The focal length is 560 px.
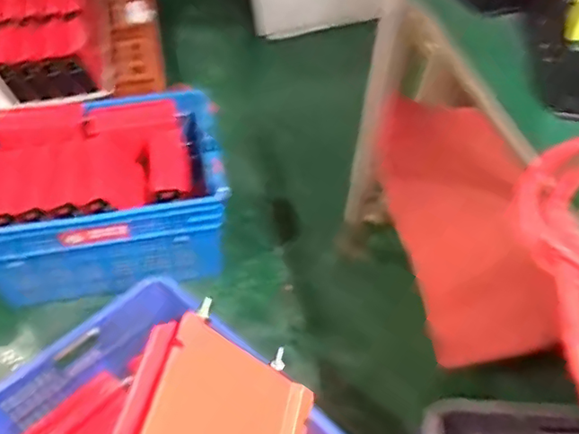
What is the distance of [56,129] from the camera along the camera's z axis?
1231 millimetres

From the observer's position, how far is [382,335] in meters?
1.24

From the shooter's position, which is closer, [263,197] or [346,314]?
[346,314]

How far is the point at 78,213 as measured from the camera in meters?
1.14

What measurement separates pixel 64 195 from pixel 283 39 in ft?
3.70

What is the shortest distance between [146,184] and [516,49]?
2.832ft

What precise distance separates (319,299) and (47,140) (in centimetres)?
71.5

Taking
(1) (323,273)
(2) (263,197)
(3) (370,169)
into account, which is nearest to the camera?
(3) (370,169)

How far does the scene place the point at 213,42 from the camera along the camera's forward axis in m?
2.02

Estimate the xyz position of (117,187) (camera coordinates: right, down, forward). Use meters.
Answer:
(-0.394, -0.067, 1.265)

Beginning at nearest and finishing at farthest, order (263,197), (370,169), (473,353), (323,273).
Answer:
(473,353) → (370,169) → (323,273) → (263,197)

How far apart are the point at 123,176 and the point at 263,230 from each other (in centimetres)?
43.1

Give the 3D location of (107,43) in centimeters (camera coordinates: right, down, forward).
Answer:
(-57.1, -54.5, 173.2)

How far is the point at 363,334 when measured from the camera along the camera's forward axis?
1263mm

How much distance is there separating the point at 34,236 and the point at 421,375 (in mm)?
867

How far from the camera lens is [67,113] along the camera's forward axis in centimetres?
131.4

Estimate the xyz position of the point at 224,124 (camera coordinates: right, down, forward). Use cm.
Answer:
(-20.2, -29.0, 174.6)

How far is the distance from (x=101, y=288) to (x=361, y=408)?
0.66 meters

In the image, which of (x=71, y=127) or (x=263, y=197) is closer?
(x=71, y=127)

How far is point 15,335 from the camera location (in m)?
1.31

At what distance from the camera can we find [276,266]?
143.2 cm

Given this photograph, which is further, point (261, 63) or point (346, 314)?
point (261, 63)

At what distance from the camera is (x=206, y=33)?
2.04 m
